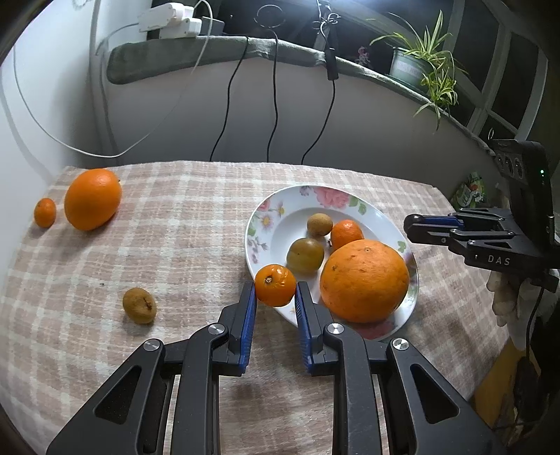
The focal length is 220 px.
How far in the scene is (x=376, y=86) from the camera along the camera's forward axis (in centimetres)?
35.1

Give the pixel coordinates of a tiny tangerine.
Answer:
[44, 211]

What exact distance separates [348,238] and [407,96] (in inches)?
17.54

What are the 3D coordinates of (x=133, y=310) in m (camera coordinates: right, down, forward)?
(-0.106, 0.058, 0.127)

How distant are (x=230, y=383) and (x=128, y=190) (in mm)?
252

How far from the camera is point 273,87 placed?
0.34 m

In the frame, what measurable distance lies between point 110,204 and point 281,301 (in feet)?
0.67

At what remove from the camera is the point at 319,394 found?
0.13m

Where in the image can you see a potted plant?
(416, 60)

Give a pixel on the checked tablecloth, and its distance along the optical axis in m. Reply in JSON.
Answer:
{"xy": [182, 223], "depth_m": 0.214}

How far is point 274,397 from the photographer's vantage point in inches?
4.78

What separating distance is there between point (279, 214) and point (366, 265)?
0.10m

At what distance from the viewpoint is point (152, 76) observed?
271mm

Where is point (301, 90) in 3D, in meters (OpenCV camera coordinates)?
(0.050, -0.278, 0.351)

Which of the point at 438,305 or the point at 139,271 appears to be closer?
the point at 139,271

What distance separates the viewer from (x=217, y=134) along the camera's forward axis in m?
0.40

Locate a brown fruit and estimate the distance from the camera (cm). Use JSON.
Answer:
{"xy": [139, 304], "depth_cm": 13.0}

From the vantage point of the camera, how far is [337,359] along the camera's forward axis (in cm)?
6.6

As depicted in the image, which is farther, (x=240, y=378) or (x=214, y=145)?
(x=214, y=145)

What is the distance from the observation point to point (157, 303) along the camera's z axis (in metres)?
0.15

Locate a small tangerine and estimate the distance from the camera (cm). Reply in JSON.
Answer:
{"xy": [275, 284], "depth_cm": 10.9}

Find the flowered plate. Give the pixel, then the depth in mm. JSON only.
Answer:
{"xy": [253, 223], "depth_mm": 189}

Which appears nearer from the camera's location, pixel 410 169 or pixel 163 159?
pixel 163 159
